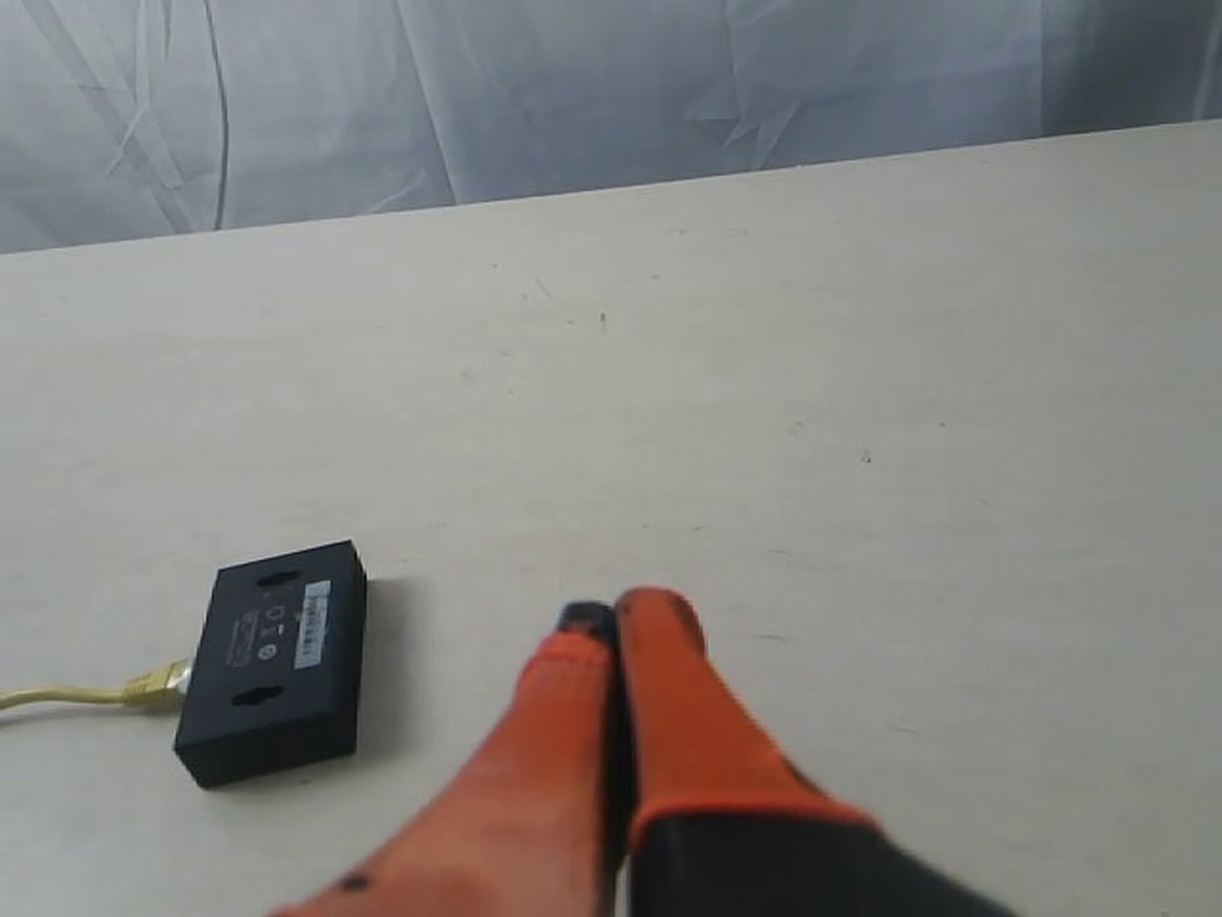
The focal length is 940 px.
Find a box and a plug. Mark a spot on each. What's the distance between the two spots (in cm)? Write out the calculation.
Box: at (277, 656), depth: about 33.1 cm
Plug: at (155, 682), depth: about 34.7 cm
Difference in the image plane: about 5.1 cm
Depth difference = 34.7 - 33.1 = 1.6 cm
Straight-line distance = sqrt(difference in the image plane^2 + depth difference^2) = sqrt(5.1^2 + 1.6^2) = 5.3 cm
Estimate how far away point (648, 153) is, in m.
0.789
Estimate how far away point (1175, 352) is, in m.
0.427
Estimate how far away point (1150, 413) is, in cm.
39.8
